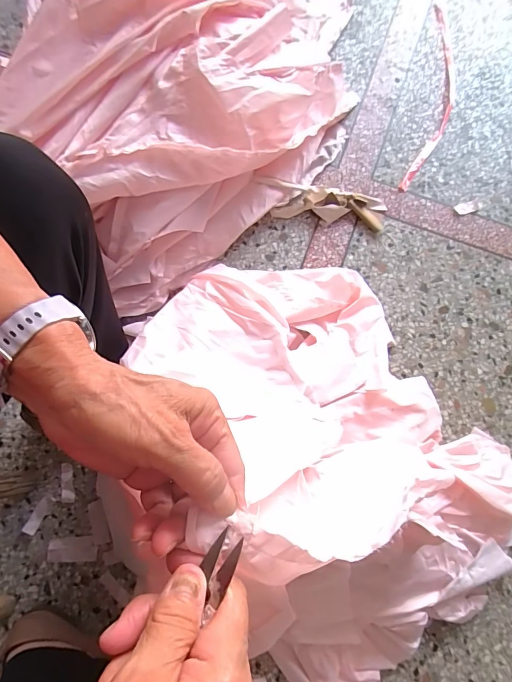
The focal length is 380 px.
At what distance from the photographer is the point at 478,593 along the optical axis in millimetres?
554

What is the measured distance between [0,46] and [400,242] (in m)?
0.851

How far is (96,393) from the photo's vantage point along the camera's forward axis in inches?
7.66

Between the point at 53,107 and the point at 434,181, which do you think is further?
the point at 434,181

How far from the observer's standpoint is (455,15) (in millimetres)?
843

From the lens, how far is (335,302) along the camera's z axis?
24.41 inches

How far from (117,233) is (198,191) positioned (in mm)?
142

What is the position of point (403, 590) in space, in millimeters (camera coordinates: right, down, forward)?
(203, 344, 500)

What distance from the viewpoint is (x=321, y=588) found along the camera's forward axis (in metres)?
0.482

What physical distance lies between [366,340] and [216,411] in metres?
0.414

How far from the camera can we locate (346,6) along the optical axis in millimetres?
813

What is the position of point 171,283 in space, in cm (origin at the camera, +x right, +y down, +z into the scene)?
(-14.4, -9.6, 65.5)

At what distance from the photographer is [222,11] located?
59.3 centimetres

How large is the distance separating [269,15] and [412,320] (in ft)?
1.749

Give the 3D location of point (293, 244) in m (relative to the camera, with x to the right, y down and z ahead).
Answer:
(0.069, -0.176, 0.711)

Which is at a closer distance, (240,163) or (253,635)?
(253,635)

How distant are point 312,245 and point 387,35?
504 mm

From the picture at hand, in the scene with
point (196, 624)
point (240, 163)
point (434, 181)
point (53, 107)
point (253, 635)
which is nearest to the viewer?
point (196, 624)

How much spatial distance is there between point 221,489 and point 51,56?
0.612 meters

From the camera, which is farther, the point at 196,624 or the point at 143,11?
the point at 143,11

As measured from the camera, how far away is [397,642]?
512 mm

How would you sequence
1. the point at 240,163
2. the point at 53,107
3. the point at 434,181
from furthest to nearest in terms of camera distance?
the point at 434,181 > the point at 240,163 > the point at 53,107

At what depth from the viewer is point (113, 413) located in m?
0.192
